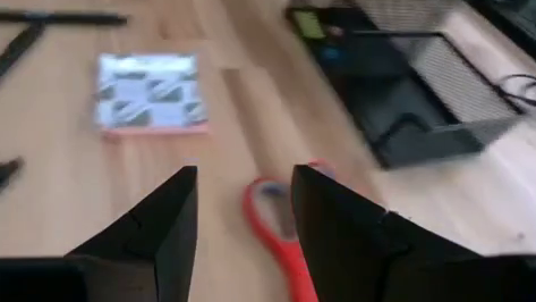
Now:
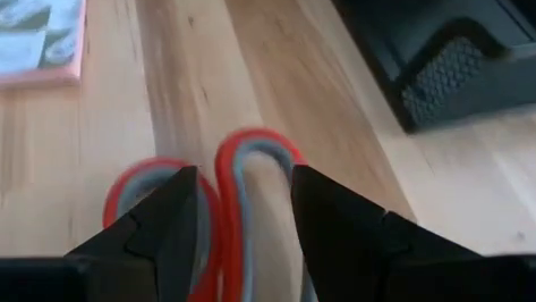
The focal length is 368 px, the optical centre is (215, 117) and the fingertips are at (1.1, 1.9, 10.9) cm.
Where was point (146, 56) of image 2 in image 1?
[241, 121]
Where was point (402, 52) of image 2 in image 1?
[376, 126]
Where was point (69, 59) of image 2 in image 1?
[203, 120]
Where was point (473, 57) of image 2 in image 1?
[415, 131]
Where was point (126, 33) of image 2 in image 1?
[225, 106]
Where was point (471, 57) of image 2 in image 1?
[414, 131]
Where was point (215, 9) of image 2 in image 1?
[273, 95]
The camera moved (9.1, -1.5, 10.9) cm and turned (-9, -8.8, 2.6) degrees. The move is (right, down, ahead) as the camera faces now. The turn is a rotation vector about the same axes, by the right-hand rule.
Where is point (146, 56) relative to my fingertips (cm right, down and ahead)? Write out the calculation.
In image 1: (241, 121)
Lens distortion: small
Corrected for the turn = (241, 121) rotated by (9, 8.8, -2.6) degrees = (298, 60)
Shift in x = 298 − 146 = 152 px
Pixels from centre = 298 − 215 = 83 px
Depth = (focal length × move right − pixels from centre × move ahead) / shift = (368 × 9.1 − 83 × 10.9) / 152 = (3348.8 − 904.7) / 152 = 2444.1 / 152 = 16.1 cm
Right of the camera = (x − centre x) × depth / focal length = (146 − 215) × 16.1 / 368 = -3.0 cm
Down from the camera = (y − centre y) × depth / focal length = (56 − 117) × 16.1 / 368 = -2.7 cm
Offset = (right, down, depth) − fingertips = (-3.0, -2.7, 16.1) − (1.1, 1.9, 10.9) = (-4.1, -4.6, 5.2) cm
Between the fingers? no
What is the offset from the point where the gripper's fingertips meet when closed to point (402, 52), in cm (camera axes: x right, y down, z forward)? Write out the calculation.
In image 1: (376, 126)
Lens distortion: small
Corrected for the turn = (376, 126) rotated by (9, 8.8, -2.6) degrees = (450, 57)
Shift in x = 450 − 402 = 48 px
Pixels from centre = 450 − 215 = 235 px
Depth = (focal length × move right − pixels from centre × move ahead) / shift = (368 × 9.1 − 235 × 10.9) / 48 = (3348.8 − 2561.5) / 48 = 787.3 / 48 = 16.4 cm
Right of the camera = (x − centre x) × depth / focal length = (402 − 215) × 16.4 / 368 = 8.3 cm
Down from the camera = (y − centre y) × depth / focal length = (52 − 117) × 16.4 / 368 = -2.9 cm
Offset = (right, down, depth) − fingertips = (8.3, -2.9, 16.4) − (1.1, 1.9, 10.9) = (7.2, -4.8, 5.5) cm
Between the fingers? no
